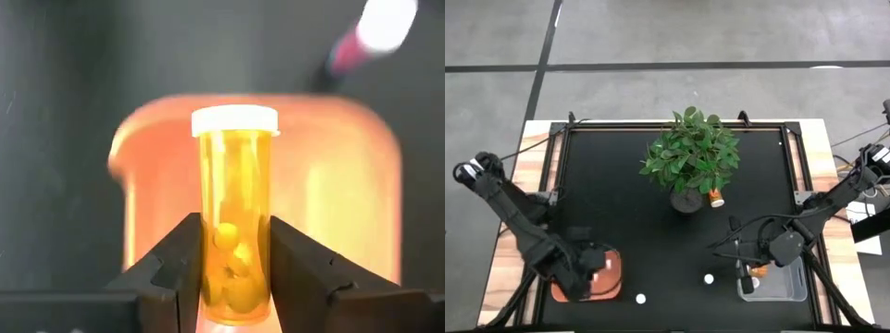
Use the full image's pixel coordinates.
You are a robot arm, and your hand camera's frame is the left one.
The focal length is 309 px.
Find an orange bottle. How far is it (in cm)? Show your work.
Location: (233, 213)
Edges: (200, 215), (269, 215)
Span in the image = 269 - 200 = 69 px
True span ~ 2.1 cm
Distance from the camera = focal length * true span / span in the image = 309 * 2.1 / 69 = 9.4 cm
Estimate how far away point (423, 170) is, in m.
0.25
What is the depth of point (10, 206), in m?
0.23
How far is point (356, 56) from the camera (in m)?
0.21
